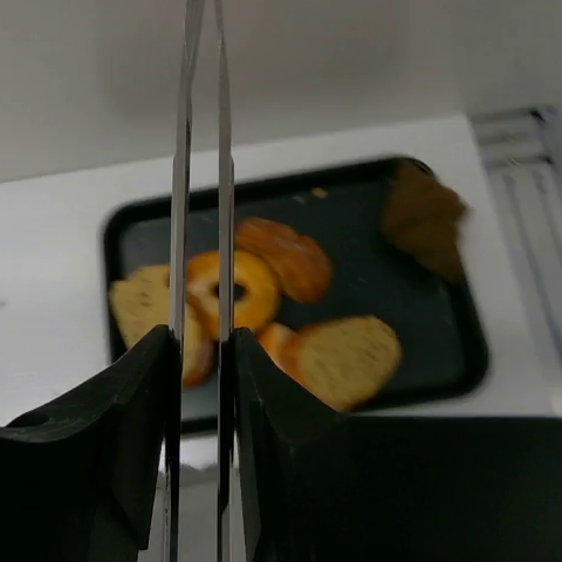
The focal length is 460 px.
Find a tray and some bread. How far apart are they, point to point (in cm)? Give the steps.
Tray: at (378, 281), depth ≈ 45.2 cm
Bread: at (342, 360), depth ≈ 38.7 cm
Difference across the image ≈ 8.5 cm
Depth difference = 45.2 − 38.7 = 6.5 cm
Straight-line distance = √(difference across the image² + depth difference²) = √(8.5² + 6.5²) = 10.7 cm
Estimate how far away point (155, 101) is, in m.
0.427
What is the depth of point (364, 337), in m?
0.401
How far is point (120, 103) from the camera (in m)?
0.425
